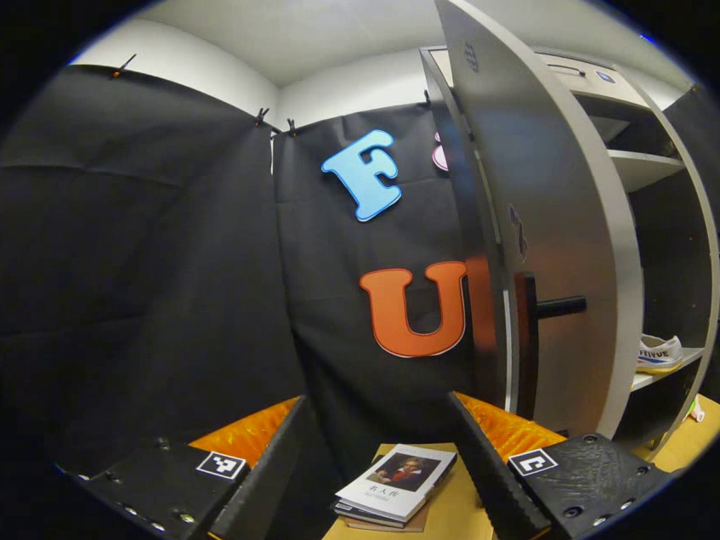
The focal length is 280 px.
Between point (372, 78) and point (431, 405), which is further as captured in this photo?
point (372, 78)

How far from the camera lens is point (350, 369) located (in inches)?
33.84

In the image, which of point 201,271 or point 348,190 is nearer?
point 201,271

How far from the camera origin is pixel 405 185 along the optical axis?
0.853 metres

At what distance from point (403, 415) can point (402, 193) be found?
85.1 centimetres

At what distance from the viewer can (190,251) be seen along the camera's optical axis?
0.626 m

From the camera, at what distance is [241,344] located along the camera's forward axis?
0.710m

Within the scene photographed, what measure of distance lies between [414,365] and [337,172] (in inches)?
31.18

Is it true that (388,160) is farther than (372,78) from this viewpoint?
No

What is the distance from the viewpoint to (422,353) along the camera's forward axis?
0.788m

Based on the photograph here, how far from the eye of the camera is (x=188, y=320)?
1.918ft

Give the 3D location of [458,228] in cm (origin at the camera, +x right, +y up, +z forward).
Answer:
(30.3, 15.0, 79.5)

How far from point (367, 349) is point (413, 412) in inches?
11.73

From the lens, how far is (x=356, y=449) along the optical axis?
842mm

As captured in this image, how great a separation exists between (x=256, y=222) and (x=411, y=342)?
670 millimetres

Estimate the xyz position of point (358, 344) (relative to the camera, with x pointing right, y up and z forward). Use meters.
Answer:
(-0.008, -0.278, 0.860)

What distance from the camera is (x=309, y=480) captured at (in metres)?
0.695
